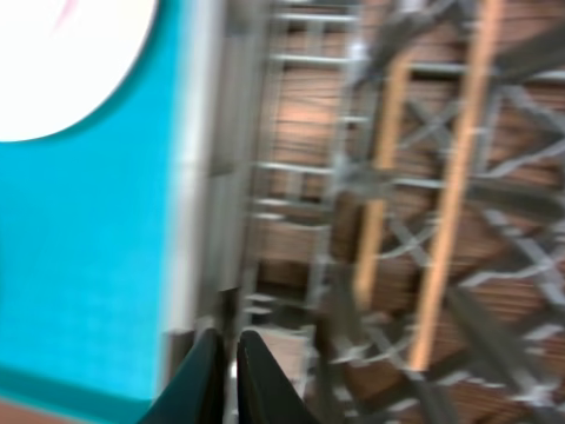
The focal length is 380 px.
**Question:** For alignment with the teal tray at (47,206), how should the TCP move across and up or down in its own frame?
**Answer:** 12 cm left and 3 cm down

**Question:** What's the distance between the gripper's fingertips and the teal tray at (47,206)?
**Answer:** ~19 cm

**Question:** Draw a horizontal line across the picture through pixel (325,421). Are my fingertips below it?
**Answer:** no

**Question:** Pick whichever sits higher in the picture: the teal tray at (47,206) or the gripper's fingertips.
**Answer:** the teal tray at (47,206)

